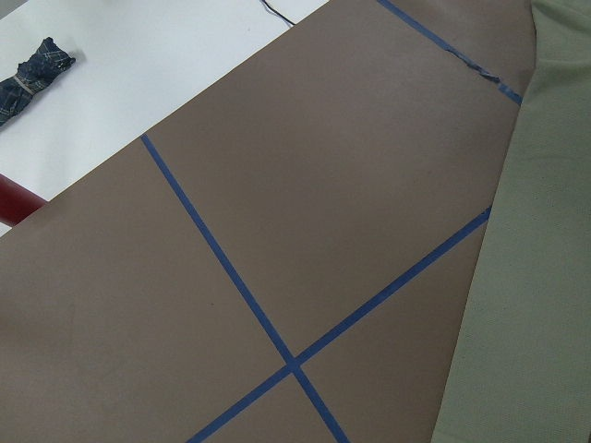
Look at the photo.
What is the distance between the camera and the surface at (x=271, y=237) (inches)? around 21 inches
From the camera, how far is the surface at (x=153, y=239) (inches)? around 22 inches
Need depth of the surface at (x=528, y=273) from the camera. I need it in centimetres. around 44 centimetres
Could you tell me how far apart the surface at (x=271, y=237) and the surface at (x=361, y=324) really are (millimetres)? around 150 millimetres
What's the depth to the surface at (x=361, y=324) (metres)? around 0.46 metres
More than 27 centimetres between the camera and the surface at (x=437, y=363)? yes
